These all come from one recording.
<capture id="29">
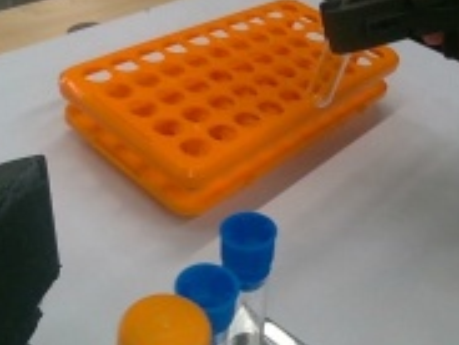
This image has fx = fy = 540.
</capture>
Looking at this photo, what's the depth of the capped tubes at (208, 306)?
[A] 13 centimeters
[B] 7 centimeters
A
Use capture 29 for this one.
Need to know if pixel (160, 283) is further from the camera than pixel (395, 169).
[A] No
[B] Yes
A
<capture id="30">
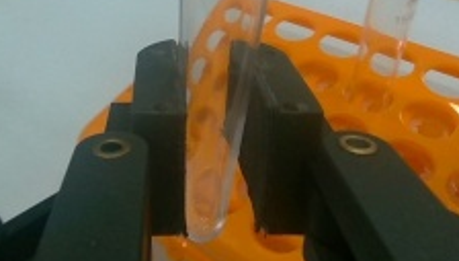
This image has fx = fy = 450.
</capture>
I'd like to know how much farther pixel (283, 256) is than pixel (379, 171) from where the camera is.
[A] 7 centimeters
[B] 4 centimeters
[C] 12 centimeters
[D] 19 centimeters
A
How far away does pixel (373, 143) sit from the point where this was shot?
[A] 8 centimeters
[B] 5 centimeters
A
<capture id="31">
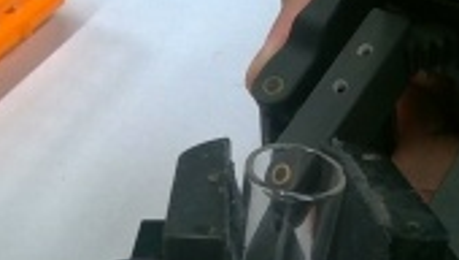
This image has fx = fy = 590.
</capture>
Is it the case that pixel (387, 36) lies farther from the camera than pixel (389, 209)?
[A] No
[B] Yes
B
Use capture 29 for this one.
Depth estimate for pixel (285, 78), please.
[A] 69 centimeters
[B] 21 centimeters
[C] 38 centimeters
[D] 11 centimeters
C
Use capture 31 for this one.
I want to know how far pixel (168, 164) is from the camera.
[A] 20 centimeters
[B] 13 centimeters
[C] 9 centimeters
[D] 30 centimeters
D
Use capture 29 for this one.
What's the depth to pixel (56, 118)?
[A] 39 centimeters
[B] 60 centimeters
A
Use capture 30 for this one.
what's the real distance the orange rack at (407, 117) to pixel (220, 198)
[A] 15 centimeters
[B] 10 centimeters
B
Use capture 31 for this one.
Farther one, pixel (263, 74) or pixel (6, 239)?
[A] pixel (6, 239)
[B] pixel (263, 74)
A
